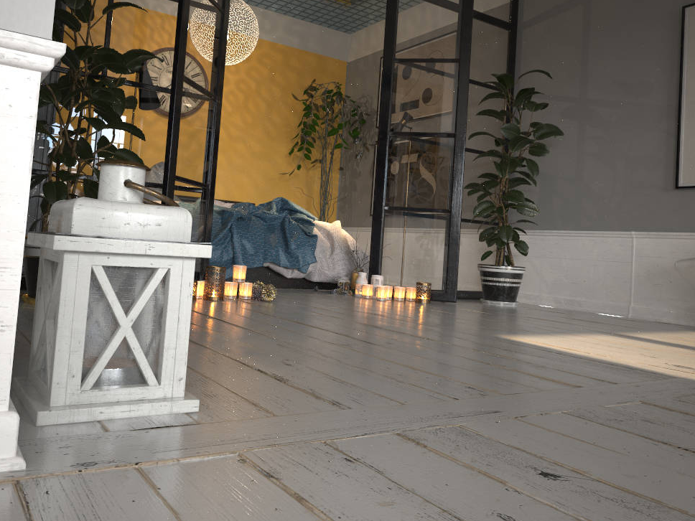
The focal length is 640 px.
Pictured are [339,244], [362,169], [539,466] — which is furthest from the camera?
[362,169]

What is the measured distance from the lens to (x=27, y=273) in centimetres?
279

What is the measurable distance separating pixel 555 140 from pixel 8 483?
16.0 feet

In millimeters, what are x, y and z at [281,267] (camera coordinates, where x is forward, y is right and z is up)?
(4702, -486, -49)

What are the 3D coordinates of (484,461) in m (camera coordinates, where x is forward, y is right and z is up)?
(1.07, 0.22, -0.33)

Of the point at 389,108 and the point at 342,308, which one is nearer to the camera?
the point at 342,308

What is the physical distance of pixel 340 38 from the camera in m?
7.54

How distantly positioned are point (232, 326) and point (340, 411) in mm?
1287

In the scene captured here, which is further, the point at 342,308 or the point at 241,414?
the point at 342,308

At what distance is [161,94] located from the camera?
375cm

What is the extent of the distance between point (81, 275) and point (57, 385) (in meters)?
0.19

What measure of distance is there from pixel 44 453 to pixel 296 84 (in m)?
6.70

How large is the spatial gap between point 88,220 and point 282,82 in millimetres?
6327

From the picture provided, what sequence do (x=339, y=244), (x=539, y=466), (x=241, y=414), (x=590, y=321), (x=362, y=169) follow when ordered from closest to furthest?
(x=539, y=466) → (x=241, y=414) → (x=590, y=321) → (x=339, y=244) → (x=362, y=169)

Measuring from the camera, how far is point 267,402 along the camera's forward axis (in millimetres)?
1366

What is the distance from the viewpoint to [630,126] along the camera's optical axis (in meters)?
4.52

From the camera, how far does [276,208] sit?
5.31 metres

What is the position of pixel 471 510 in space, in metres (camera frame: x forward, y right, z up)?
(0.87, 0.16, -0.33)

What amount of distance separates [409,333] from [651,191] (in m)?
2.61

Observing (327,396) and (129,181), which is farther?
(327,396)

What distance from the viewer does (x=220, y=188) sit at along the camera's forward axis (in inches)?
268

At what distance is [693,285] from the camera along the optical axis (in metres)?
3.75

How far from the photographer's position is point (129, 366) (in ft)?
3.96
